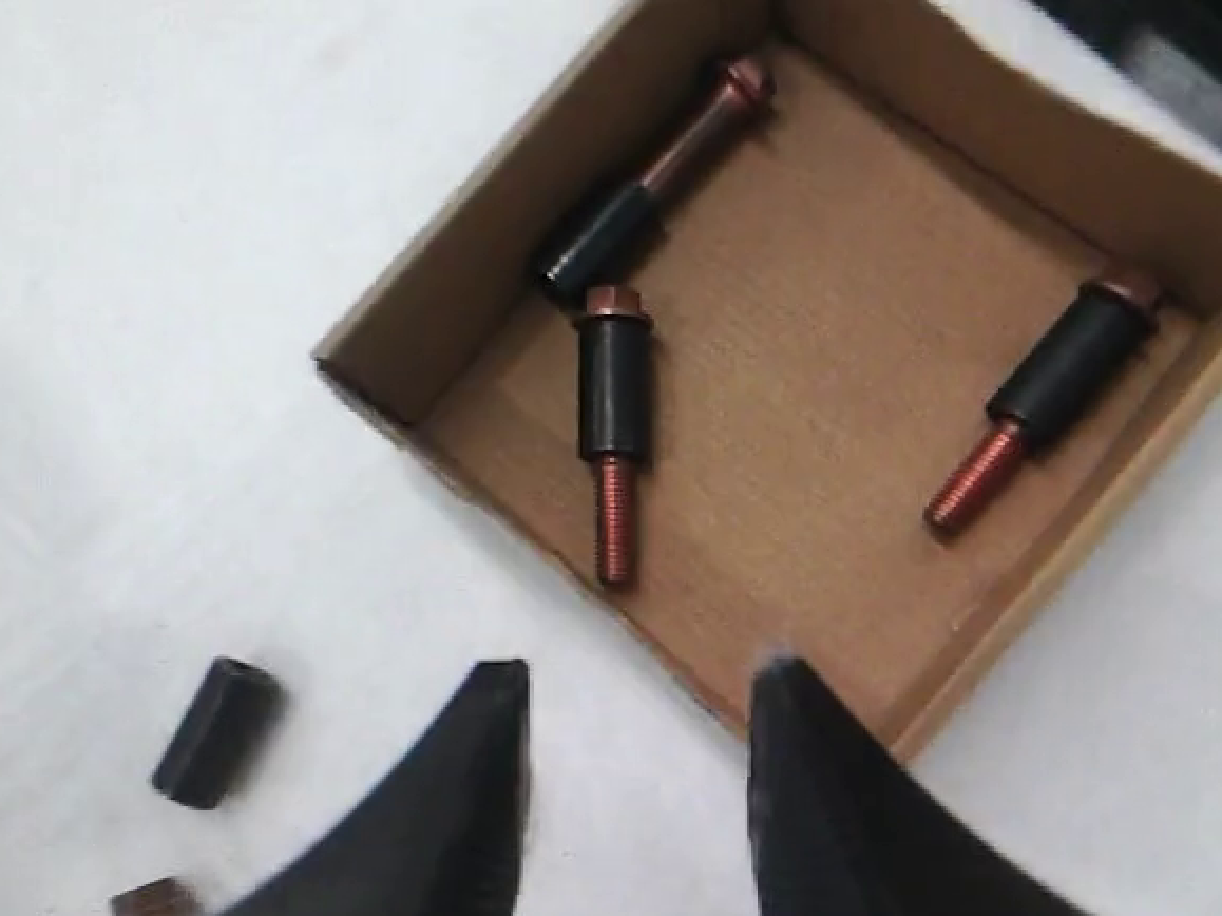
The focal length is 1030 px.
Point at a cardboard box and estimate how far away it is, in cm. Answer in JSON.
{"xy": [853, 279], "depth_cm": 27.0}
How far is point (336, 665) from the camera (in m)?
0.271
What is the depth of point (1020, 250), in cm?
26.5
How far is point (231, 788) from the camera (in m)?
0.268
